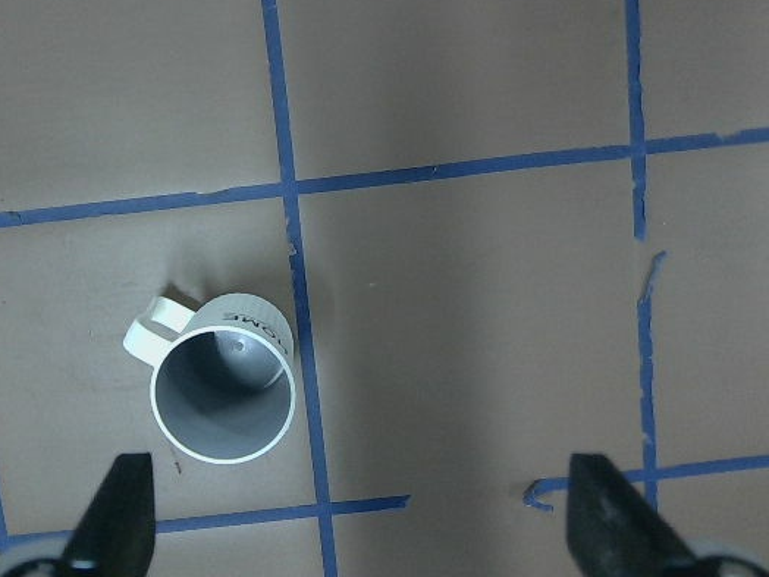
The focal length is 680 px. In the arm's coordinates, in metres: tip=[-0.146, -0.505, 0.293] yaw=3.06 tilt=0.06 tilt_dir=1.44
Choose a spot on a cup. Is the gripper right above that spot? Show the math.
Cup: pixel (222, 385)
Where the gripper would land: (323, 240)
Gap right in the image ≈ -0.067 m
Gap up in the image ≈ -0.095 m
Image right, in the arm's axes = (cos(yaw), sin(yaw)) = (cos(3.06), sin(3.06)) = (-0.997, 0.082)
Image up, in the arm's axes = (-sin(yaw), cos(yaw)) = (-0.082, -0.997)
Move = gap right × image right + gap up × image up = -0.067 × (-0.997, 0.082) + (-0.095) × (-0.082, -0.997) = (0.075, 0.089) m
Goal = tip + move = (-0.146, -0.505) + (0.075, 0.089) = (-0.071, -0.416) m
Distance to move = √(0.075² + 0.089²) = 0.116 m
Lined up (within 0.02 m)? 0.116 ≥ 0.02, so no
